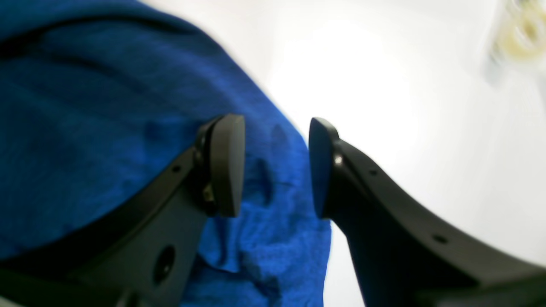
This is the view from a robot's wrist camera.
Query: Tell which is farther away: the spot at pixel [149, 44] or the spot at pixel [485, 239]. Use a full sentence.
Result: Comparing the spot at pixel [485, 239] and the spot at pixel [149, 44], the more distant object is the spot at pixel [485, 239].
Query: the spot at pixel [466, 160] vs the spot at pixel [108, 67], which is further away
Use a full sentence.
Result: Looking at the spot at pixel [466, 160] and the spot at pixel [108, 67], the one further back is the spot at pixel [466, 160].
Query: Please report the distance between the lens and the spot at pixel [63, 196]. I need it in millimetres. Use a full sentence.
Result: The camera depth at the spot at pixel [63, 196] is 137 mm.
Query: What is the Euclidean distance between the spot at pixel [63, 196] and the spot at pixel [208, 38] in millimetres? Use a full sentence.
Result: As the crow flies, the spot at pixel [63, 196] to the spot at pixel [208, 38] is 127 mm.
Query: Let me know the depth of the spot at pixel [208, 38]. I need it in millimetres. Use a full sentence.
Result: The camera is separated from the spot at pixel [208, 38] by 137 mm.
